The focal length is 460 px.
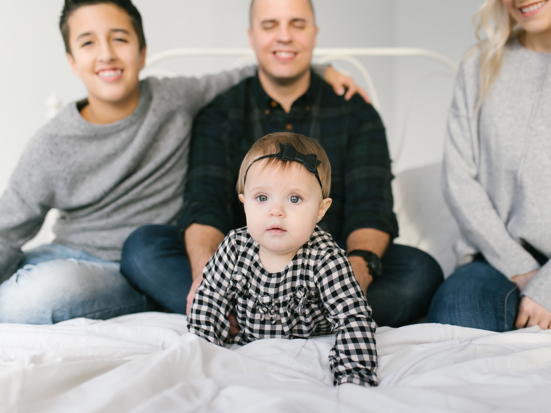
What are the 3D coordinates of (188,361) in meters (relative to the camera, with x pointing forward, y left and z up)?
(0.79, 0.15, -0.27)

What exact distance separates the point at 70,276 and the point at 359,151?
0.93 meters

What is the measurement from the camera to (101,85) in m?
1.37

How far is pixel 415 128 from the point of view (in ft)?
11.1

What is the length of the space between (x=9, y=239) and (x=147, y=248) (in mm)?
413

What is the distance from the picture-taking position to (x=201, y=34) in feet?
8.48

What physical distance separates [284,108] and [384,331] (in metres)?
0.83

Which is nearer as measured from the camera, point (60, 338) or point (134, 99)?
point (60, 338)

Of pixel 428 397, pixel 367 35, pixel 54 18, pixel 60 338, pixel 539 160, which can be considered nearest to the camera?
pixel 428 397

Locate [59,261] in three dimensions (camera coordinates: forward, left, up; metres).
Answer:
(1.32, 0.62, -0.16)

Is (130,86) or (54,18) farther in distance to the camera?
(54,18)

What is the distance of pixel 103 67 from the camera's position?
136 cm

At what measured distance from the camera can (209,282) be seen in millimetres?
980

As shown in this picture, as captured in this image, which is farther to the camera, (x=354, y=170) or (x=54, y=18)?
(x=54, y=18)

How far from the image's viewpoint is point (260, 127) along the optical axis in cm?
151

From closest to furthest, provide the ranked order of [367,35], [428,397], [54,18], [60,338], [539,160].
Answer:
[428,397], [60,338], [539,160], [54,18], [367,35]

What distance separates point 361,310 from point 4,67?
1923mm

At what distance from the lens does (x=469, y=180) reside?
1.34m

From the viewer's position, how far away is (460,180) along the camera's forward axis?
4.42ft

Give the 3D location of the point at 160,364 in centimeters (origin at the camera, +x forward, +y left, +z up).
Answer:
(74, 19, -26)

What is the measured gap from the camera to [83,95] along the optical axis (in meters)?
2.29

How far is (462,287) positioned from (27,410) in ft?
3.26

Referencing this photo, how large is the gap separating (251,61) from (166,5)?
1.95 ft
